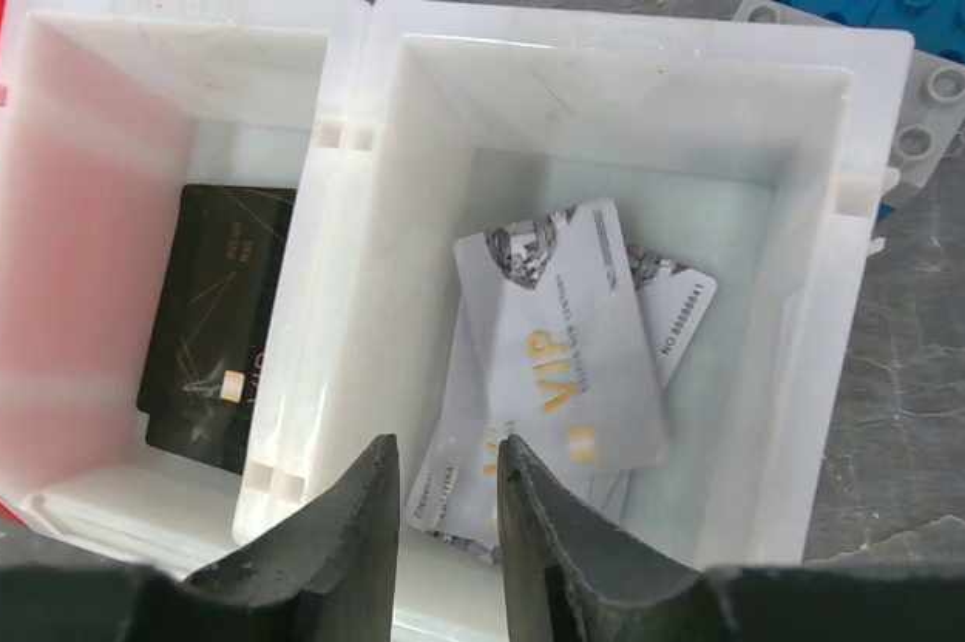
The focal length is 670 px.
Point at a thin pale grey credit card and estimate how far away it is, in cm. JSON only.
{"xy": [561, 346], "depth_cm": 22.3}
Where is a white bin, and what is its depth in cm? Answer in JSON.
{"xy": [446, 119], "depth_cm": 19.5}
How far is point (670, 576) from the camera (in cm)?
7.4
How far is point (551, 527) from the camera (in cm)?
9.2
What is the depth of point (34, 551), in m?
0.287
